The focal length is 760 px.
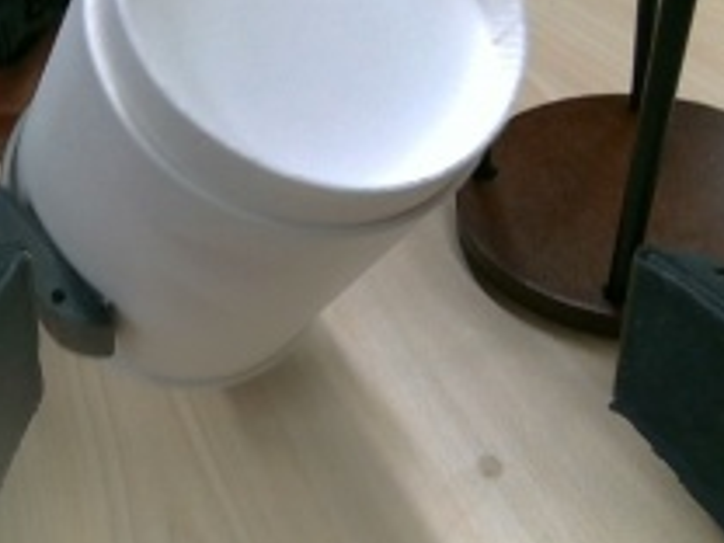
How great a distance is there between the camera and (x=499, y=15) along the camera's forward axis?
0.371 ft

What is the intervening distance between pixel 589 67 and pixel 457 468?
0.191 meters

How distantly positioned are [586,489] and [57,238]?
138mm

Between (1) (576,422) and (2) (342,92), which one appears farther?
(1) (576,422)

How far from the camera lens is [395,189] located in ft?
0.327

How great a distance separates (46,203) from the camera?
13.5 cm

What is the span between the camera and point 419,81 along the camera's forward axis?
108 millimetres

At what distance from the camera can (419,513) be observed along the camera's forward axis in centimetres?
19.3

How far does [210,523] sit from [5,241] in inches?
3.70

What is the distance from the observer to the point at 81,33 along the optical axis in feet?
0.328

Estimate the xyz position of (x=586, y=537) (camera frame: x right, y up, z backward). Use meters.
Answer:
(0.051, -0.061, -0.186)

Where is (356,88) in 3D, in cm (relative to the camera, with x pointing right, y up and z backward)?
(-0.1, 2.5, -10.5)

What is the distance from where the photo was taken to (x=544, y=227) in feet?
0.790

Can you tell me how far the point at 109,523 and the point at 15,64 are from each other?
123 millimetres

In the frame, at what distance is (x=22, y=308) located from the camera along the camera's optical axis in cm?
8.6

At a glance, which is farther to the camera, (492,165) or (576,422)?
(492,165)

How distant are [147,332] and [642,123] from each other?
0.120 metres

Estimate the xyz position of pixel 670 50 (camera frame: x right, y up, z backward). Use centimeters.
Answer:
(6.3, 4.6, -16.4)

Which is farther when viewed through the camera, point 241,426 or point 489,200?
point 489,200

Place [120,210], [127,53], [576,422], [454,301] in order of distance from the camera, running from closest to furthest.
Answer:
1. [127,53]
2. [120,210]
3. [576,422]
4. [454,301]

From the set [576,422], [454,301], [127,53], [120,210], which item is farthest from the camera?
[454,301]

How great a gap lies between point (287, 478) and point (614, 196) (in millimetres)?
133

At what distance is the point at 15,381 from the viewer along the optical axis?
0.273 feet
